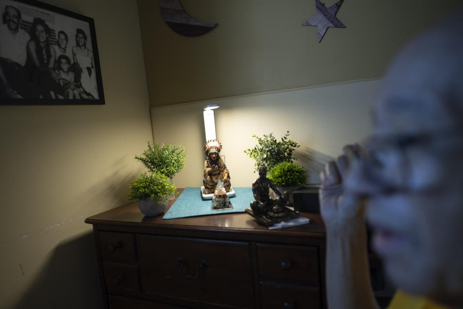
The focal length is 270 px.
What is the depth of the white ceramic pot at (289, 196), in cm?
132.4
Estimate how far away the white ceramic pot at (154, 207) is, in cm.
135.2
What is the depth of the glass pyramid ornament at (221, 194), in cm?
136.2
